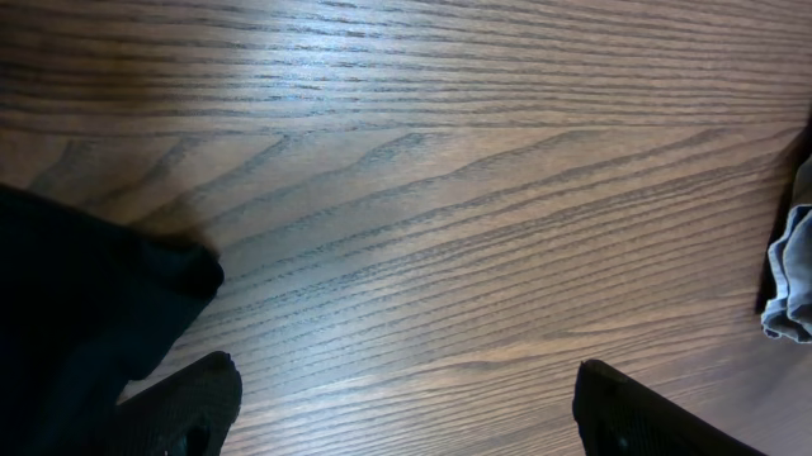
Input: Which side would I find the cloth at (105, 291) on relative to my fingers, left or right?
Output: left
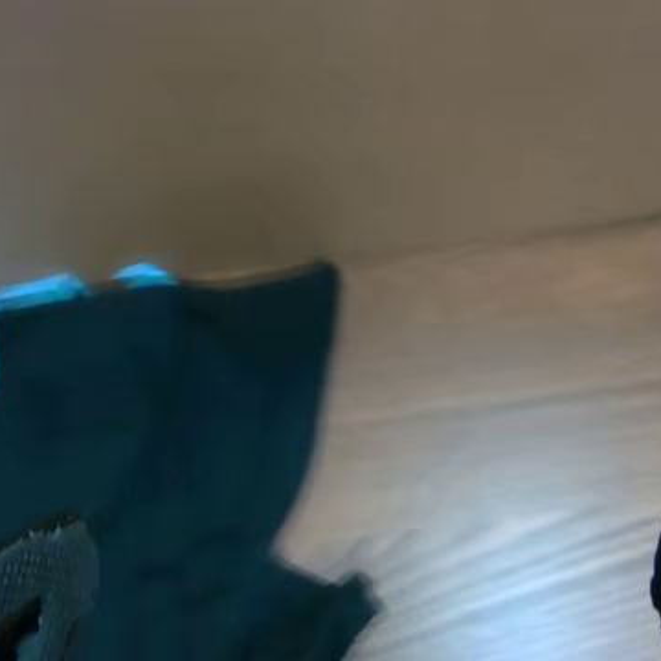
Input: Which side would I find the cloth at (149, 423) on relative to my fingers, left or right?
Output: left
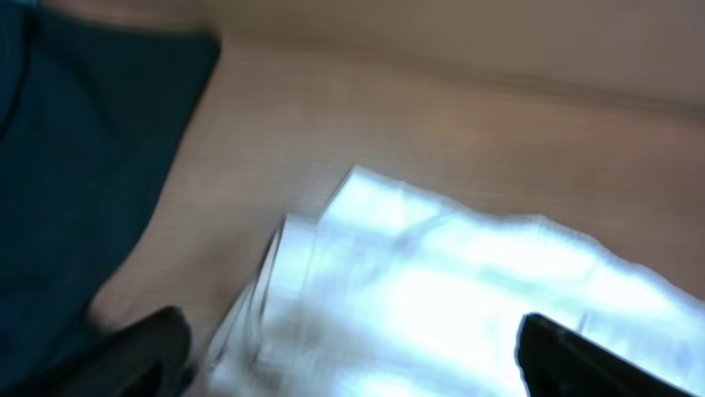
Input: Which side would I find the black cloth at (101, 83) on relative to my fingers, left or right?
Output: left
